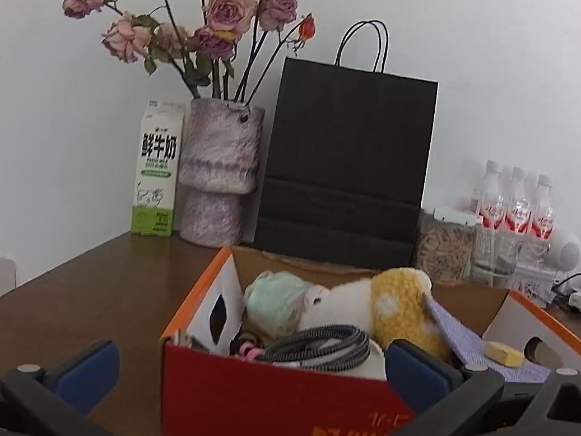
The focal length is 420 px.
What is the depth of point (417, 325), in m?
0.309
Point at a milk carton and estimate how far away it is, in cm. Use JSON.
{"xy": [161, 123], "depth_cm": 67.7}
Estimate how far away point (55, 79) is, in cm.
78.0
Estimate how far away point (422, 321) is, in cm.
31.0
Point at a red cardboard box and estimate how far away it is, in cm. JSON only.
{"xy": [221, 402], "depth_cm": 21.7}
